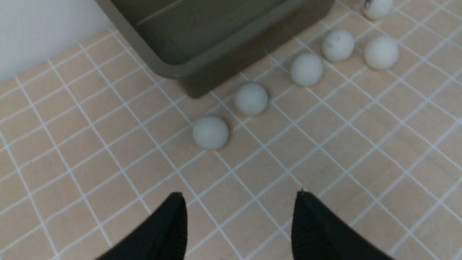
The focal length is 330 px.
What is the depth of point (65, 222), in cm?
34.8
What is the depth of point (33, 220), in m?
0.351
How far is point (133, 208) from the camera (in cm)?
35.1
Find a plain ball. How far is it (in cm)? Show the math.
Position in the image: (209, 126)
Opposite edges: (192, 132), (228, 132)
Apparent size = 228 − 192 = 36 px
Actual size ≈ 4.0 cm
Distance = focal length × actual size ÷ apparent size = 330 × 4.0 ÷ 36 = 36.7 cm
